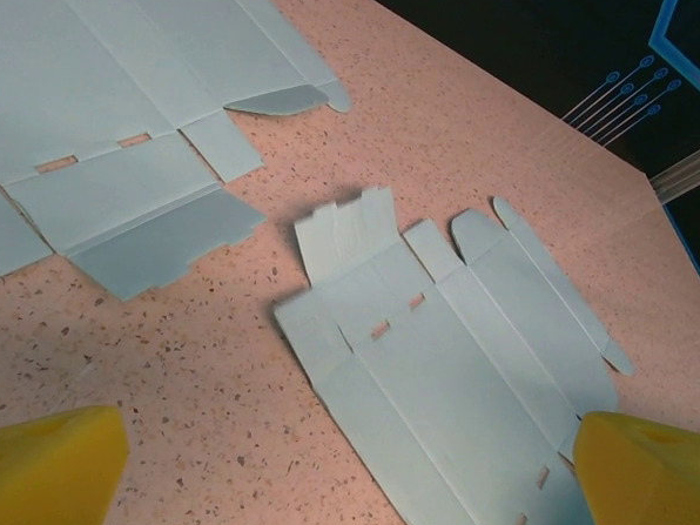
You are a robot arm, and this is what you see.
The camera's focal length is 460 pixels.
farther from lens, the spot at pixel (87, 374) or the spot at pixel (399, 495) = The spot at pixel (399, 495)
more remote of the spot at pixel (21, 89) and the spot at pixel (401, 257) = The spot at pixel (401, 257)
the spot at pixel (567, 73) distance to camera = 63.8cm
depth at the spot at pixel (55, 335) = 18.9cm
sensor-to-spot at pixel (254, 425) distance = 21.7cm
spatial distance the spot at pixel (401, 257) to the spot at pixel (254, 425) = 16.7cm
